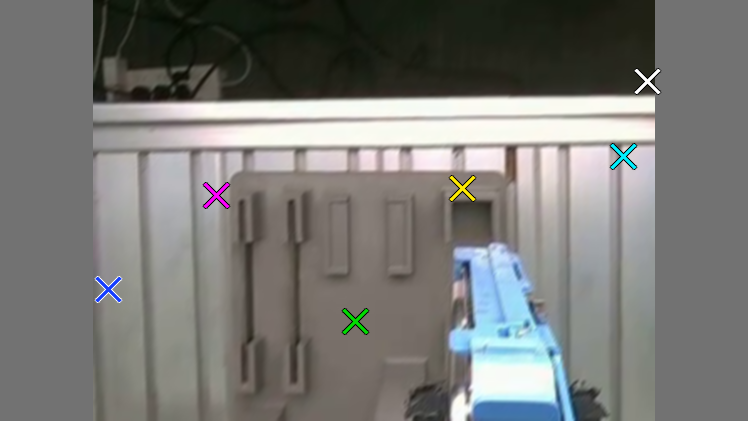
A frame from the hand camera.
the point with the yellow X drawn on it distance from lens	0.483 metres
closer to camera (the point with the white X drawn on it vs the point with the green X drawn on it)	the point with the green X drawn on it
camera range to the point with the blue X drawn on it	0.539 metres
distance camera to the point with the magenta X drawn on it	0.522 metres
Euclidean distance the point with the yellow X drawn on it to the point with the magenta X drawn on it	0.188 metres
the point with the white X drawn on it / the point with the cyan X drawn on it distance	0.896 metres
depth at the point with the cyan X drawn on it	0.486 metres
